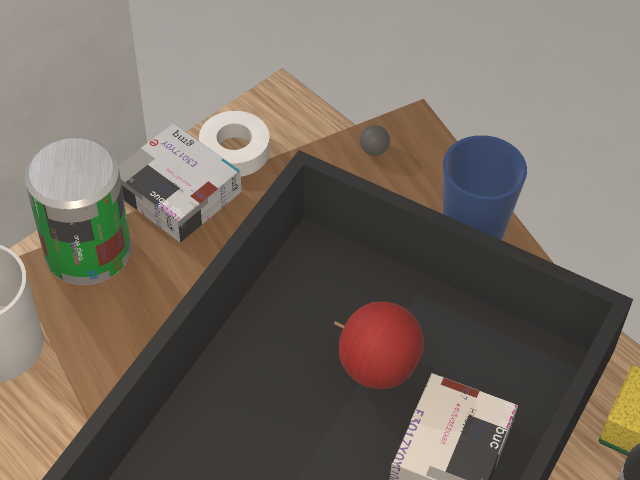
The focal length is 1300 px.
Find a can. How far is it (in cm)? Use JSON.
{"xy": [79, 210], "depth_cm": 101.4}
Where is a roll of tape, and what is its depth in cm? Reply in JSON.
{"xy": [238, 129], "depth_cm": 119.1}
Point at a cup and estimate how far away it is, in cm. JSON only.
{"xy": [483, 177], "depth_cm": 109.1}
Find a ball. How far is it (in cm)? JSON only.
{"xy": [374, 140], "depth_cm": 116.8}
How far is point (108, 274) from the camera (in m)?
1.091
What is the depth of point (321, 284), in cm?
109.7
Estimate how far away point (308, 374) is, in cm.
104.4
